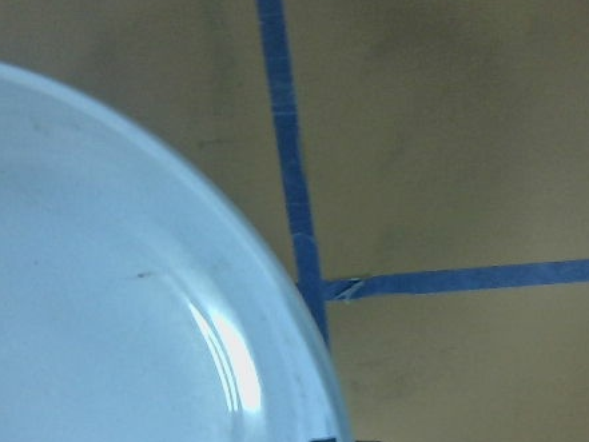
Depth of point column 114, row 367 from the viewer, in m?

Around 0.200 metres

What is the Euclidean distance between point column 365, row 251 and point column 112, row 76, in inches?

Around 4.9 inches

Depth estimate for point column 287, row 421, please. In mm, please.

Around 190 millimetres

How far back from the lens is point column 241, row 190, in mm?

Around 259 millimetres

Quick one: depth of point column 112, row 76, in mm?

Around 253 millimetres

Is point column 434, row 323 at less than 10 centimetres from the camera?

No

